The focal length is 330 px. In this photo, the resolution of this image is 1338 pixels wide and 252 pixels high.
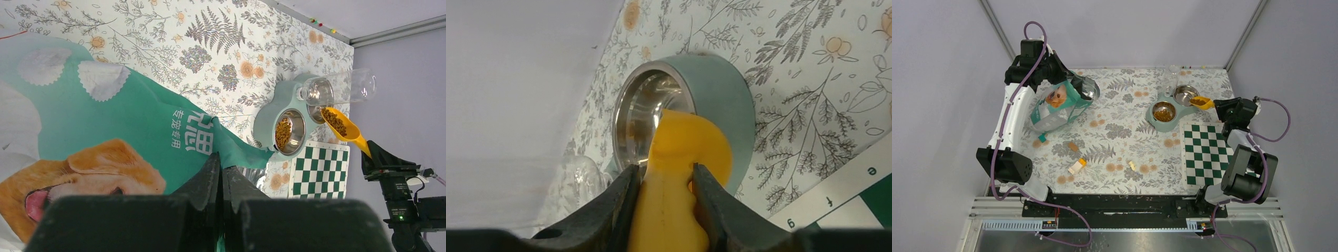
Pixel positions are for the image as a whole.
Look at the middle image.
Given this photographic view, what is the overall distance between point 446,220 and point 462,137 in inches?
13.23

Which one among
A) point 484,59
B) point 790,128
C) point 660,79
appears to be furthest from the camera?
point 484,59

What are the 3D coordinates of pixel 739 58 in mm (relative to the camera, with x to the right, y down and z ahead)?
(63, -60, 296)

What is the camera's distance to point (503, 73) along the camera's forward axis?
1.628 ft

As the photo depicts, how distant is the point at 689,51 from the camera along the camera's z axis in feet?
1.154

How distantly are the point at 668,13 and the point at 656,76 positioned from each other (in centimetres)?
10.0

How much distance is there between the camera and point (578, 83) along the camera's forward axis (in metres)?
0.573

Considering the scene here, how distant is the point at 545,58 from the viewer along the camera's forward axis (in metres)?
0.509

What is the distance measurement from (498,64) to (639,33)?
22.0 centimetres

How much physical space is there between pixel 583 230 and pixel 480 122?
0.550 m

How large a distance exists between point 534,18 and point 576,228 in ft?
1.473

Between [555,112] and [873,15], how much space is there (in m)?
0.515

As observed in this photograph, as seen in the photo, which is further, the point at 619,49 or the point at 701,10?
the point at 619,49

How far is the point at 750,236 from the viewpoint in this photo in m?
0.072

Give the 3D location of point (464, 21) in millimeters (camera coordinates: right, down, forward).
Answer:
(-262, -133, 421)

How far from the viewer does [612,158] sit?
487 mm

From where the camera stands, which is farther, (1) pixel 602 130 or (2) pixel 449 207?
(1) pixel 602 130

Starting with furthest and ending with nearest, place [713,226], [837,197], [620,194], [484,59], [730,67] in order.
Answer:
[484,59] → [730,67] → [837,197] → [620,194] → [713,226]

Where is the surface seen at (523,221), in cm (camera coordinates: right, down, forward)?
(-13.6, 8.9, 30.5)

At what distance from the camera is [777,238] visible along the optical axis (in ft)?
0.228

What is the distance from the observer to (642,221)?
0.098m

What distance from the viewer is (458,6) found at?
404 mm

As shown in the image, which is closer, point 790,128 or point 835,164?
point 835,164
